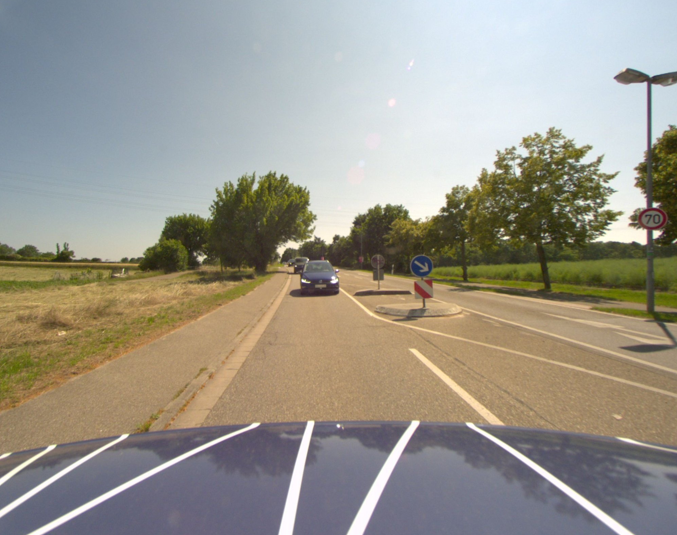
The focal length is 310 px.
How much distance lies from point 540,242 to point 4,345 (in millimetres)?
20264

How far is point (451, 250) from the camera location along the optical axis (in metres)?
36.2

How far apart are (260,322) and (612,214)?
1811cm

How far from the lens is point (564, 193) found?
1743 cm

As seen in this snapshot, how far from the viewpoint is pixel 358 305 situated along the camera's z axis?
1144cm

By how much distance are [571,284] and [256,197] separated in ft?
101

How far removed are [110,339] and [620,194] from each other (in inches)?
816

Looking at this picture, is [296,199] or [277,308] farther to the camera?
[296,199]

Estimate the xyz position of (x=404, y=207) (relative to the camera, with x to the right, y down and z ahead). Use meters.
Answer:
(9.94, -9.29, 49.45)

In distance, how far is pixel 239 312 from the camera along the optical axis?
9.66 m

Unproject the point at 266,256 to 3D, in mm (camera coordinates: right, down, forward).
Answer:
(-10241, -1523, 42183)

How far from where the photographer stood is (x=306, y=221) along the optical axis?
42.8 metres

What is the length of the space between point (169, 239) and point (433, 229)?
5563 centimetres

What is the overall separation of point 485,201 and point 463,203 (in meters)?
9.90

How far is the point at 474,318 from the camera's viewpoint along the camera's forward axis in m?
8.87

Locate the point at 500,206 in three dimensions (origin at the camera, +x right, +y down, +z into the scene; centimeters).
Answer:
(951, -366, 1956)

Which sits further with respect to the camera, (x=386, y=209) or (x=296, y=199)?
(x=386, y=209)

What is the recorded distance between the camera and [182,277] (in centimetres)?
4643

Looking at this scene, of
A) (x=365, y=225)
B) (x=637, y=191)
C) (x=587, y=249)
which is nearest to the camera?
(x=637, y=191)

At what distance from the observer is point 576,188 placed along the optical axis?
1724 centimetres

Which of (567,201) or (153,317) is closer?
(153,317)

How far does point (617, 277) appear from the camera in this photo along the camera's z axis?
72.2 feet

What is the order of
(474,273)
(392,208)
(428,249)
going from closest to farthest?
(428,249), (474,273), (392,208)
